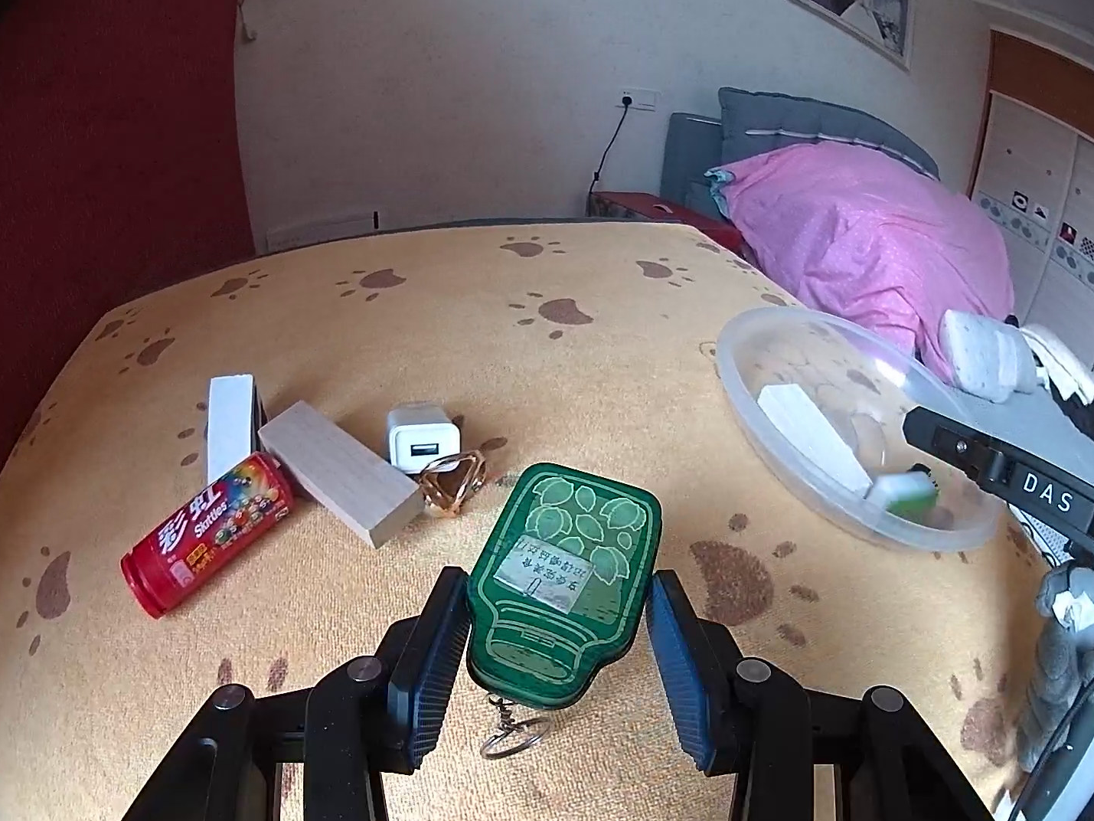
[request] Is a small leftward camera yaw a good way to centre the white bar?
[reply] yes
[request] If the green tag near 566,581 and the wooden block near 341,472 swapped places, would the green tag near 566,581 end up closer to the camera than it is now?
[reply] no
[request] If a photographer sorted just the white charger and the green tag near 566,581 into near and far layers, would the white charger go in the foreground or the background?
[reply] the background
[request] If the photo were rotated 180 degrees, which side of the white charger would the white bar be on, right or left?
[reply] right
[request] For the longest reach from an image edge to the red candy tube, should the arm enter from the right or left edge?
[reply] right
[request] Suppose the frame gets spun around a half turn. Would the red candy tube then be to the right or left of the white charger?
[reply] right
